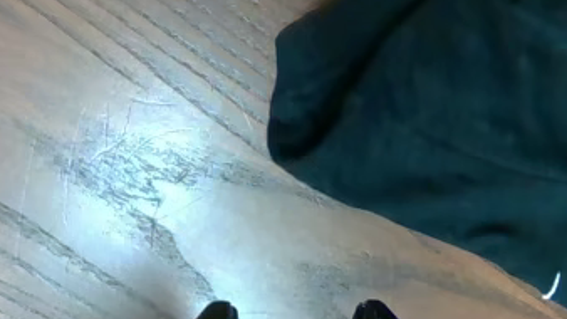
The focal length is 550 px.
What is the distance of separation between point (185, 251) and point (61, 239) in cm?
4.9

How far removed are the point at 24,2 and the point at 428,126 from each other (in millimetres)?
154

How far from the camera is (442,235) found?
0.22 m

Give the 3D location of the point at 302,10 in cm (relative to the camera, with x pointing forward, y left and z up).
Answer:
(19.5, -0.7, 5.4)

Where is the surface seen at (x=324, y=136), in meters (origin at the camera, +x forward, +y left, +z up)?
(0.206, -0.016, 0.009)

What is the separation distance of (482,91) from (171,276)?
142 mm

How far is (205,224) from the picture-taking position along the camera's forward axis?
0.715 ft

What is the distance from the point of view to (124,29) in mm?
197

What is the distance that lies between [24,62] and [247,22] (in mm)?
84

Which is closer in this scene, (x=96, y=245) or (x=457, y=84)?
(x=457, y=84)

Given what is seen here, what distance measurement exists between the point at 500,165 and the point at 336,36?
0.08m

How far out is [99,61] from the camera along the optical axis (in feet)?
0.66

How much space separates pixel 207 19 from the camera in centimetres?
19.6

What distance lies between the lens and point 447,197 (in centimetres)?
21.2

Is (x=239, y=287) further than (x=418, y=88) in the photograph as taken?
Yes

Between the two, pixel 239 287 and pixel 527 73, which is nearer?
pixel 527 73

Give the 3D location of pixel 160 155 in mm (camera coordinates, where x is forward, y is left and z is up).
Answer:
(210, 47, 2)

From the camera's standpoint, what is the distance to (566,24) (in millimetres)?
193

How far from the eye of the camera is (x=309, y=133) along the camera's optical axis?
206 mm

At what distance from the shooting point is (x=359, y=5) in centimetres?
19.3

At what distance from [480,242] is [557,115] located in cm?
5.8
